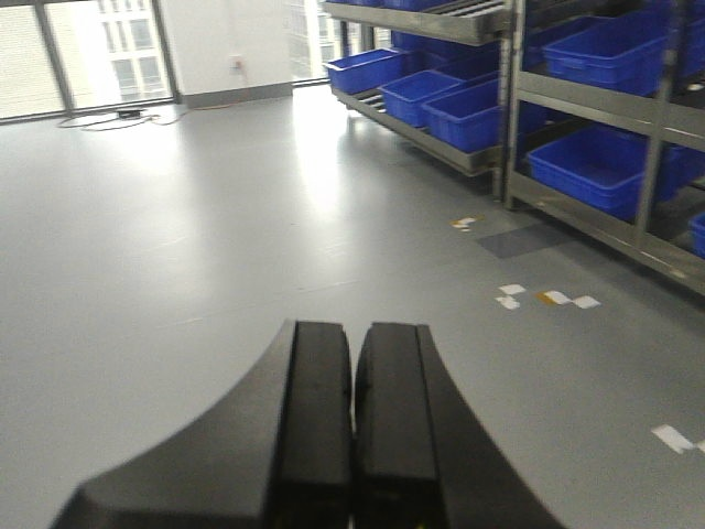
The spot at pixel 522,67 from the spot at pixel 119,205, distance (m)? No need to be exact. Number only.
1.9
The spot at pixel 496,135 from the spot at pixel 159,290, distance (m)? No need to be exact. Number only.
1.5
The spot at pixel 557,416 from the spot at pixel 674,310, distance (m)? No need to be exact. Number only.
0.6
Estimate the depth separation of the spot at pixel 496,135 relative to the spot at pixel 617,263. (in m) No need to be exact. Number only.
0.5
Compare the depth of the spot at pixel 674,310 and the spot at pixel 119,205; which is closer to the camera?
spot at pixel 674,310
Camera-to-spot at pixel 557,416 range (m)? No need to be exact. Number only.
1.3
